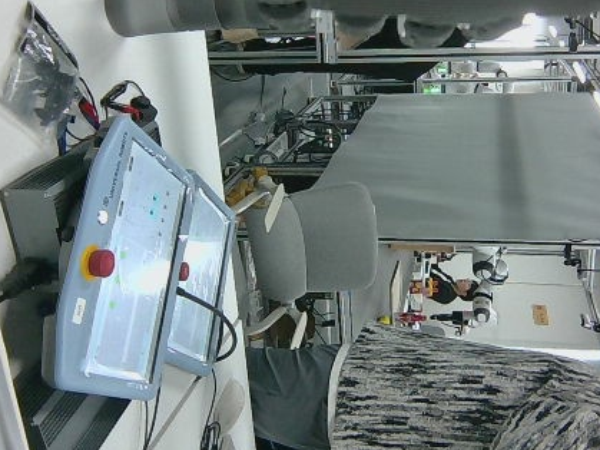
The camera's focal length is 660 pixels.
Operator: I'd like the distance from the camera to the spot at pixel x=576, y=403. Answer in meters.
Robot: 1.38
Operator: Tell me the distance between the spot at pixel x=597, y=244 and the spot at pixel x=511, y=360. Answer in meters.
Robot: 0.94
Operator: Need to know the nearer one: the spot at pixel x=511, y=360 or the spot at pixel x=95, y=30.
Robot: spot at pixel x=95, y=30
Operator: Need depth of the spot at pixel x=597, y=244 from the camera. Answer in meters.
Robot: 2.25
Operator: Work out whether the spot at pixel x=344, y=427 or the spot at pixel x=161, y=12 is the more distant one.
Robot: spot at pixel x=344, y=427
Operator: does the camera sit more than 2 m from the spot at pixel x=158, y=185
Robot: No
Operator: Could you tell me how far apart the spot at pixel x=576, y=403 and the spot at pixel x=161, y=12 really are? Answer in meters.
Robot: 1.13
